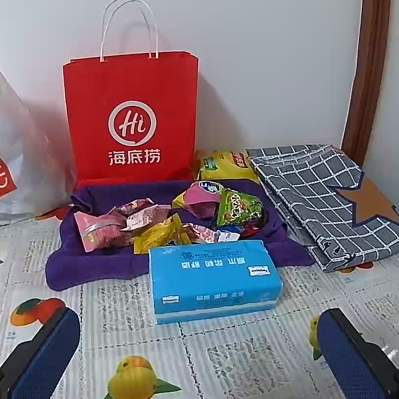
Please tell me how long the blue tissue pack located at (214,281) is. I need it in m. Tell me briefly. 0.155 m.
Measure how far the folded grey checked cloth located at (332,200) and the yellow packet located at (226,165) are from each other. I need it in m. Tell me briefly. It comes to 0.233 m.
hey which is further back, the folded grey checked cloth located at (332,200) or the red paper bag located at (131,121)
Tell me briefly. The folded grey checked cloth.
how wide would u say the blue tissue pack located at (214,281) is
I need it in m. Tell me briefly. Somewhere near 0.096 m.
